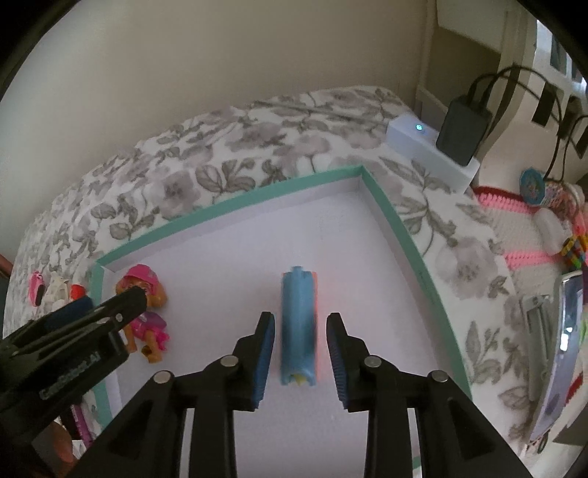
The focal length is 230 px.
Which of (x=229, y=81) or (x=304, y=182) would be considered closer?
(x=304, y=182)

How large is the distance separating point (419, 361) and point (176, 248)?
23.0cm

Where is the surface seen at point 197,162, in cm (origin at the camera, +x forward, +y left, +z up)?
(25.3, 13.0, 12.5)

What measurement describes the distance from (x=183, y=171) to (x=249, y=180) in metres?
0.090

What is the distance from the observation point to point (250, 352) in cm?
8.3

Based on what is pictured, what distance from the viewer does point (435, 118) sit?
1.011 ft

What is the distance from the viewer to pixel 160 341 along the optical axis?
0.480ft

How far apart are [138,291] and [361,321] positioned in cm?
15.5

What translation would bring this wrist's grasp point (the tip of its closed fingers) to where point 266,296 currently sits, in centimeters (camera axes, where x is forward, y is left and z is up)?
(3.9, 2.5, 0.8)

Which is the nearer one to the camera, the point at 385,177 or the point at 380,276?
the point at 380,276

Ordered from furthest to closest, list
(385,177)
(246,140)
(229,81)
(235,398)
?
(229,81) → (246,140) → (385,177) → (235,398)

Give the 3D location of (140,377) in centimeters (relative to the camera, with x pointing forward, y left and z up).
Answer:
(14.6, 14.1, -10.5)

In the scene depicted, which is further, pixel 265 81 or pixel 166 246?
pixel 265 81

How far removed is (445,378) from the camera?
0.199ft

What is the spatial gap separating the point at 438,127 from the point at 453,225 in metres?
0.273

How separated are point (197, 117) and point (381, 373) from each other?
17.27 inches

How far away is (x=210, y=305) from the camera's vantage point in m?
0.169

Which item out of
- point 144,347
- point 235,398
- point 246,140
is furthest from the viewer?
point 246,140

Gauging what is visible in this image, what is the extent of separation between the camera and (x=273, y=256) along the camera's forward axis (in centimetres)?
18.2

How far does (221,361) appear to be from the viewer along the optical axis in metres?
0.075

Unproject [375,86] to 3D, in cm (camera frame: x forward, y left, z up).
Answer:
(30.6, -14.1, 31.6)

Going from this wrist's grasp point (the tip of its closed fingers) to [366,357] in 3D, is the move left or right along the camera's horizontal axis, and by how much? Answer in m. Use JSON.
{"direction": "right", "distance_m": 0.025}

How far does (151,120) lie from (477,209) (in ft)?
1.824

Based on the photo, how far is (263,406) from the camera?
13.3 centimetres

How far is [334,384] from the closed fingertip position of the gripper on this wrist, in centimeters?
5.4

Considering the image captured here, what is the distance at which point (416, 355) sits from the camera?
0.449 ft

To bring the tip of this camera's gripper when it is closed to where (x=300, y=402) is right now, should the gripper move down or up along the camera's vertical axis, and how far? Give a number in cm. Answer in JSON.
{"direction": "down", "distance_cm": 6.1}
